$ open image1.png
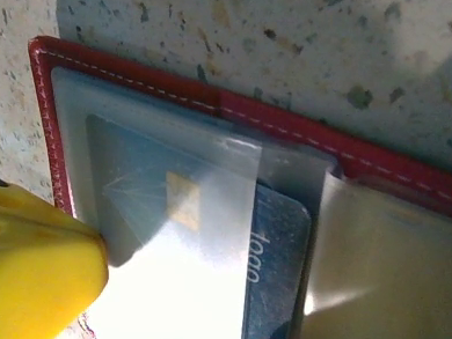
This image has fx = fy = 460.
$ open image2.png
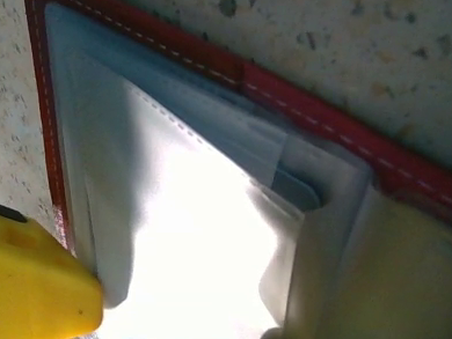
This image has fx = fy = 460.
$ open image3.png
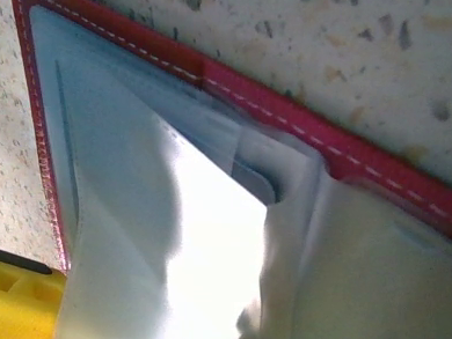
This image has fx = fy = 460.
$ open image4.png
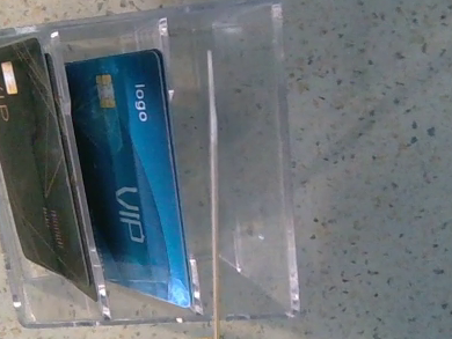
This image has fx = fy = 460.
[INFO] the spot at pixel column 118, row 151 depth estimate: 16 cm
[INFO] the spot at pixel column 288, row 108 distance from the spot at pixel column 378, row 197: 6 cm
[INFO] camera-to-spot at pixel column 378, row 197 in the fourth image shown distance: 22 cm
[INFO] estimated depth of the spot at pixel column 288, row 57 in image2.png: 7 cm
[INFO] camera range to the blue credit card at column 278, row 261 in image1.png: 8 cm
